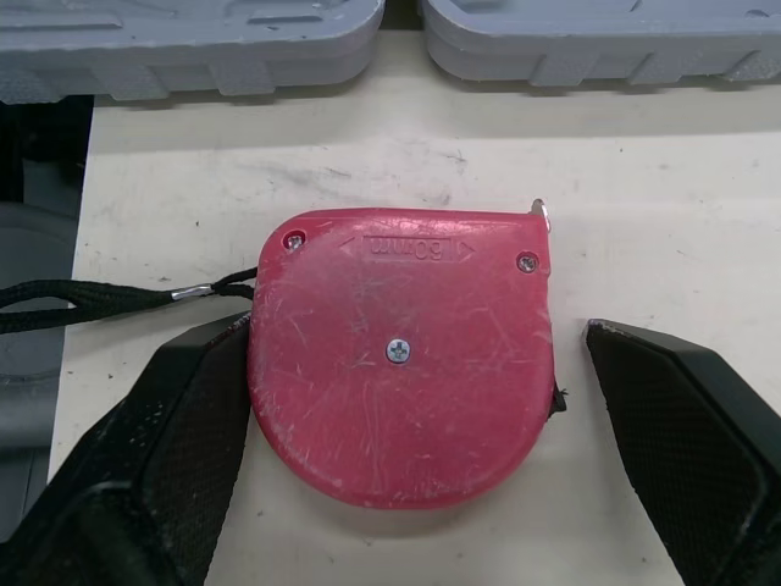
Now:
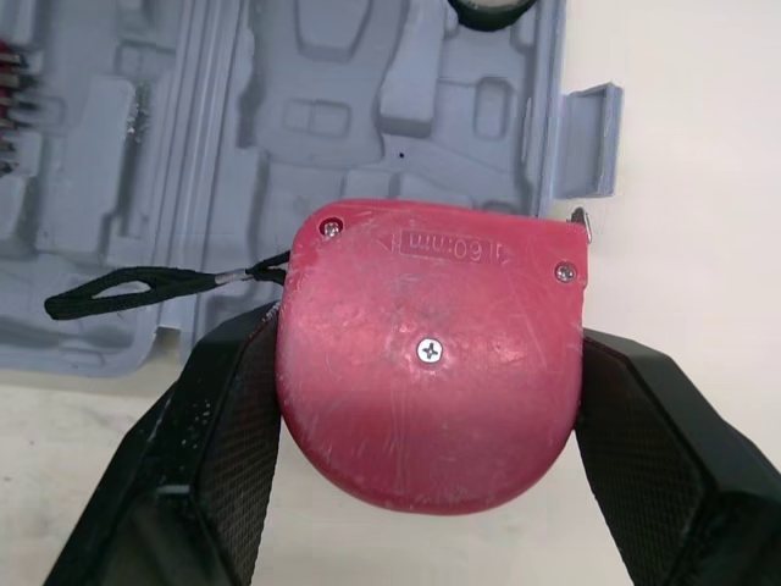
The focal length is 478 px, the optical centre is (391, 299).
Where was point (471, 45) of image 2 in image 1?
out of view
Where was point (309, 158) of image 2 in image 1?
out of view
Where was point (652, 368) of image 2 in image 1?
on the gripper
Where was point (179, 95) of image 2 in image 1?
out of view
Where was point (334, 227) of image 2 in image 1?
moved
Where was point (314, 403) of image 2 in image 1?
moved
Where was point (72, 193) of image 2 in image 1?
out of view
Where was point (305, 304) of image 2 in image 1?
moved
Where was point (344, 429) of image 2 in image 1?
moved
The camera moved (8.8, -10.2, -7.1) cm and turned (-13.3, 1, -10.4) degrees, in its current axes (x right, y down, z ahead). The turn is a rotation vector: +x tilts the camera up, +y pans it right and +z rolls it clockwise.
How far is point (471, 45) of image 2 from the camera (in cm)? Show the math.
In image 1: out of view, so can't triangulate
Estimated depth ~ 17.9 cm
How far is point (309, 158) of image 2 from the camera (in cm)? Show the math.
In image 1: out of view, so can't triangulate
Estimated depth ~ 17.7 cm
